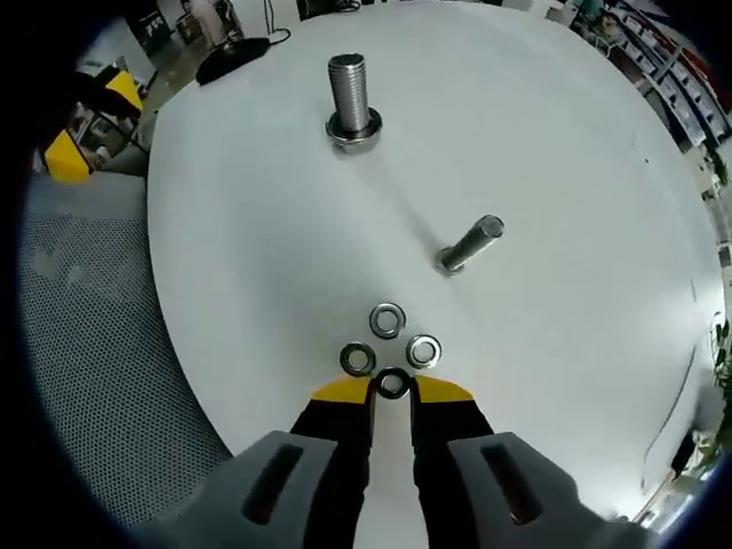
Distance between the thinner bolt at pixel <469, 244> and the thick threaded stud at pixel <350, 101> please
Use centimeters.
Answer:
9.9
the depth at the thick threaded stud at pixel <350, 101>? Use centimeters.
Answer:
10.7
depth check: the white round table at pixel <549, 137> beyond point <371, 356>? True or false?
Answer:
true
